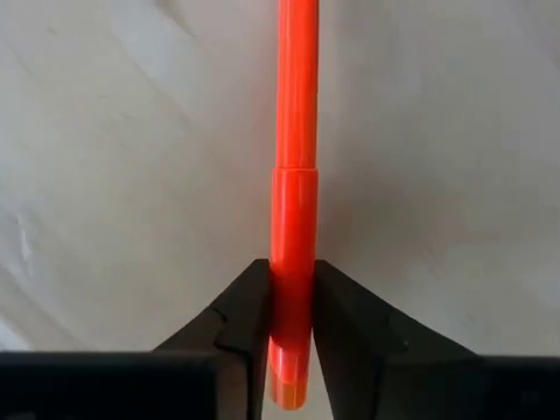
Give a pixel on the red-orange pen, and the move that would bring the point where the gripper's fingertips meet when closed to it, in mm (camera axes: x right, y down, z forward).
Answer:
(293, 175), offset (-1, -28, -17)

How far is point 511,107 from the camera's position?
0.369 ft

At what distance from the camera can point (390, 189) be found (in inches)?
4.52

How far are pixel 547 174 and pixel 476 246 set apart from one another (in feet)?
0.097

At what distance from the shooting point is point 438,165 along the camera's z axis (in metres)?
0.114

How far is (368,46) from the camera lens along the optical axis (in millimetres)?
107

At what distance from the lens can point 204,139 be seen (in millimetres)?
109

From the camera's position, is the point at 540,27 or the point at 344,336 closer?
the point at 344,336

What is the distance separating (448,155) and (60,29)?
11.7 cm

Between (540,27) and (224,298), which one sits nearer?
(224,298)

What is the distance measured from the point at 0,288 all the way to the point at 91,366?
0.108 metres

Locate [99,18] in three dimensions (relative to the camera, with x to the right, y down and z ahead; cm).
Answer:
(-5.0, -5.3, 10.2)

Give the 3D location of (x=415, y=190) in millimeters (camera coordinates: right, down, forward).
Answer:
(41, -6, 116)

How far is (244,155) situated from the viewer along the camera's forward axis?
11.1cm

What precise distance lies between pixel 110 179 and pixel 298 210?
58mm

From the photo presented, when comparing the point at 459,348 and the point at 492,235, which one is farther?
the point at 492,235

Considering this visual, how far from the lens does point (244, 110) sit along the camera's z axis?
4.27 inches

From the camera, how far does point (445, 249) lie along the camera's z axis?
0.392ft
